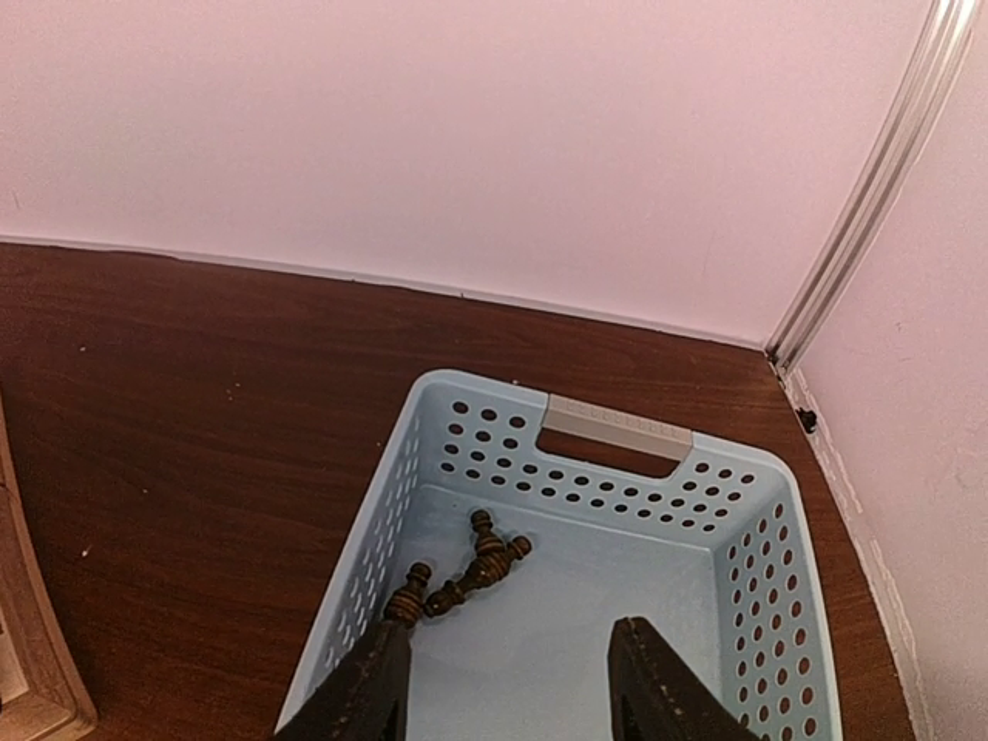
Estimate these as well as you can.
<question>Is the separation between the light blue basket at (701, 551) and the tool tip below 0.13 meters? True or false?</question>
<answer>False</answer>
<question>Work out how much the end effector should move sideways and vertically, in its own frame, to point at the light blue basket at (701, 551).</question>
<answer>0.124 meters right, 0.140 meters down</answer>
